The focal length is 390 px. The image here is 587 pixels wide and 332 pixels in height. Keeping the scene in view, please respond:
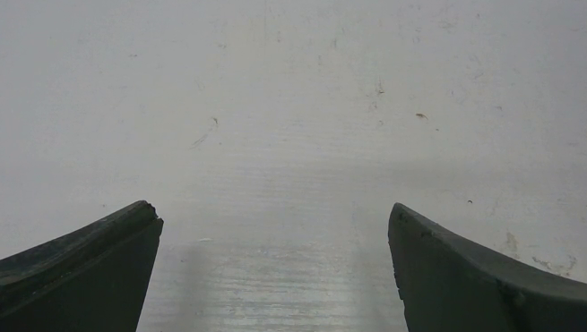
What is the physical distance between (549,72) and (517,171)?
0.075 metres

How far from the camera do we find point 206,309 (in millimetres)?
172

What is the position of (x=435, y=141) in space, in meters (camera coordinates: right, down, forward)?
(0.077, -0.013, 0.212)

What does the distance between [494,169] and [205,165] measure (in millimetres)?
151

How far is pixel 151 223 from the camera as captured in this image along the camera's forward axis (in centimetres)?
13.8

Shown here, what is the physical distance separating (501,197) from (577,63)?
0.110 metres

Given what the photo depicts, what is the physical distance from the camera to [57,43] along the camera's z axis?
242 millimetres

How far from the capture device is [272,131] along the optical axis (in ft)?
0.703

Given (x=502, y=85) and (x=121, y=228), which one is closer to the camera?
(x=121, y=228)

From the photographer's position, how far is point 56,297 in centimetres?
7.8

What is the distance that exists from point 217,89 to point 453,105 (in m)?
0.136

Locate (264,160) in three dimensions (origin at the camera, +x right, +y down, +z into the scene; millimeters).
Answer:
(-15, -3, 206)

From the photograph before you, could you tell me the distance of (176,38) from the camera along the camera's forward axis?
24.5 cm

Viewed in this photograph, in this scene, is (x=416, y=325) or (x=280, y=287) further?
(x=280, y=287)

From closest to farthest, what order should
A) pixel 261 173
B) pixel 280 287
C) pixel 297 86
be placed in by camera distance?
pixel 280 287
pixel 261 173
pixel 297 86

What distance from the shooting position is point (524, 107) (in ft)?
0.728

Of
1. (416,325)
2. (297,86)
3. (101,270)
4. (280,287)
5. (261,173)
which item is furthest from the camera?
(297,86)

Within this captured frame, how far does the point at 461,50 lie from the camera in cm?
24.1

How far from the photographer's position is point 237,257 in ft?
0.600

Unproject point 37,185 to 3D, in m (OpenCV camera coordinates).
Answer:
(-0.134, 0.010, 0.197)

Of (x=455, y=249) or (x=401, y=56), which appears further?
(x=401, y=56)

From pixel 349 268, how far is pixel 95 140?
0.499 ft

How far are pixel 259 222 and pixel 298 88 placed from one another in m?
0.085
